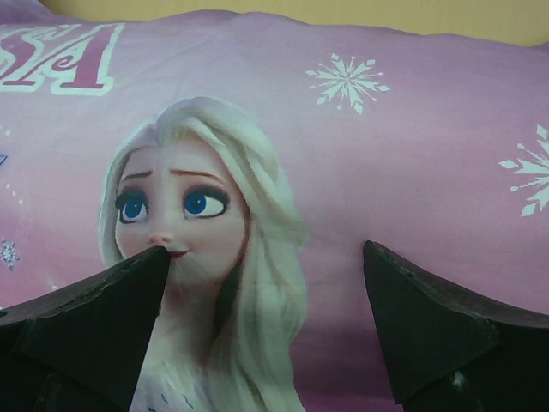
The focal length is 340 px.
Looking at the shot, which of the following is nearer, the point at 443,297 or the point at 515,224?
the point at 443,297

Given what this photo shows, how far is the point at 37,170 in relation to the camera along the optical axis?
0.167 m

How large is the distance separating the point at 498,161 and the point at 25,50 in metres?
0.267

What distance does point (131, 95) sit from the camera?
0.170 meters

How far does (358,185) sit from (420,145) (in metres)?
0.033

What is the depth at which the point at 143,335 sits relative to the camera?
0.405 feet

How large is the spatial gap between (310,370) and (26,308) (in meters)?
0.110

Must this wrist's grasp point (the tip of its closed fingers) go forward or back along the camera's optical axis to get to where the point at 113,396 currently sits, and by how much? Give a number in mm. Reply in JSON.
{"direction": "back", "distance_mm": 49}

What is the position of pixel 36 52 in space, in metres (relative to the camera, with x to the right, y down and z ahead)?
(-0.143, -0.093, 0.200)

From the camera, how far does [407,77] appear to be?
0.162m

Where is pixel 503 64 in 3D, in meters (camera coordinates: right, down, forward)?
(0.111, -0.070, 0.164)

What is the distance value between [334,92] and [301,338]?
0.373 ft

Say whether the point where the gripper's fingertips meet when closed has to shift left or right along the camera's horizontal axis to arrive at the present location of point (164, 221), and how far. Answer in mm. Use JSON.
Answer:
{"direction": "left", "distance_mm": 45}

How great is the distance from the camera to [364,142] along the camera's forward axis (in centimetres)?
15.2

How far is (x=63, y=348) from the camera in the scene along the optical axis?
0.078 m

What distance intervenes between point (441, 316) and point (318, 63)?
0.133 m

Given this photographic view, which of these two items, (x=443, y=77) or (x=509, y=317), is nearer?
(x=509, y=317)

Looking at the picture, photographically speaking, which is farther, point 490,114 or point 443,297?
point 490,114

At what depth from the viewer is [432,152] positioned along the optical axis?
148 mm

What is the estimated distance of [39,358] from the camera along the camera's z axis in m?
0.070

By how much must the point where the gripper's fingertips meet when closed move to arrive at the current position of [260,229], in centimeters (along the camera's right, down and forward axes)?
(-0.2, -1.0, 0.1)

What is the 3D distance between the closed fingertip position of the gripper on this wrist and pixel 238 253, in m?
0.012

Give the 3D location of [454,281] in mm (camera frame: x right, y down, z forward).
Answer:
(76, 31, 144)

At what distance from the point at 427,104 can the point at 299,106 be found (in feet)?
0.193

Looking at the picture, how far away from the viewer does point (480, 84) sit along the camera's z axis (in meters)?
0.159
